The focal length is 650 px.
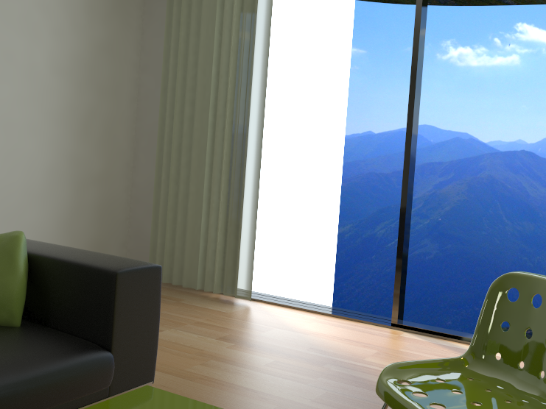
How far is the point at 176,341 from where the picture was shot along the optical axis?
3741 millimetres

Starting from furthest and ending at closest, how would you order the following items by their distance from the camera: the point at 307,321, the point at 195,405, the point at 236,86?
the point at 236,86, the point at 307,321, the point at 195,405

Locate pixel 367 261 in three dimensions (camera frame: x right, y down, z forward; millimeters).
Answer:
(1524, 920, 10522)

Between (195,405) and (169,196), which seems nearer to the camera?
(195,405)

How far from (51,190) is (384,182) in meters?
6.49

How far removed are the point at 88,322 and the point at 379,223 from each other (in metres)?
8.32

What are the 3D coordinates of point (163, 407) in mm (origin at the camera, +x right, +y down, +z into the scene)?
(-305, 569, 1885)

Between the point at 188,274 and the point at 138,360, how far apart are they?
99.3 inches

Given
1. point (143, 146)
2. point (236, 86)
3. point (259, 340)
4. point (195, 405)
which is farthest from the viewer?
point (143, 146)

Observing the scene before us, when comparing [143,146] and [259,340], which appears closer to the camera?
[259,340]

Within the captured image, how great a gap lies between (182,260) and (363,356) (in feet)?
6.42

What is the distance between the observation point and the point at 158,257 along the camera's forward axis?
5.24 meters

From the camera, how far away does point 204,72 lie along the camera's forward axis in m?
4.97

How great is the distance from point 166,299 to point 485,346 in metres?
3.00

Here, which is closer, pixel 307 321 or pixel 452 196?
pixel 307 321

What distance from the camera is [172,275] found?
5217 millimetres

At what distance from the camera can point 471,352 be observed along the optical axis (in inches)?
85.3

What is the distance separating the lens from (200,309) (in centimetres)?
454

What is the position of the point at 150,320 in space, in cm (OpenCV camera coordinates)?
(-47, 45, 259)

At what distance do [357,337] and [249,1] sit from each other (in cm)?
251

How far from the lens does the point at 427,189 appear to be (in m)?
10.3

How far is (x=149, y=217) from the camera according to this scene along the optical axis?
18.0 ft

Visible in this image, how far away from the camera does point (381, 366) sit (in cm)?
350
